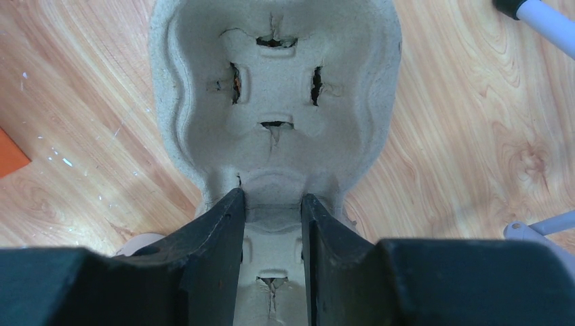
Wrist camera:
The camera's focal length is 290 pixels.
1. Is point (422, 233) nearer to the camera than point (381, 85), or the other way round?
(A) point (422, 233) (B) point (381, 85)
(B) point (381, 85)
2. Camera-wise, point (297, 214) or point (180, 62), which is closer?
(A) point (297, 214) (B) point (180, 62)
(B) point (180, 62)
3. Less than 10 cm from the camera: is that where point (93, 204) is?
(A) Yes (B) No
(B) No
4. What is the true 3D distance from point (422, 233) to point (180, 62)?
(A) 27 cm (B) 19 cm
(A) 27 cm
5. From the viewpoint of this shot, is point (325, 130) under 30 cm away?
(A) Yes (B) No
(A) Yes
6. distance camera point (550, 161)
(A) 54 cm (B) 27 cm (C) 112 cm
(B) 27 cm
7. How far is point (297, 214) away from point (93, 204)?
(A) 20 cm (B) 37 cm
(A) 20 cm
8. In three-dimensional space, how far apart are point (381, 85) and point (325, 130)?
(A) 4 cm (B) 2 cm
(A) 4 cm
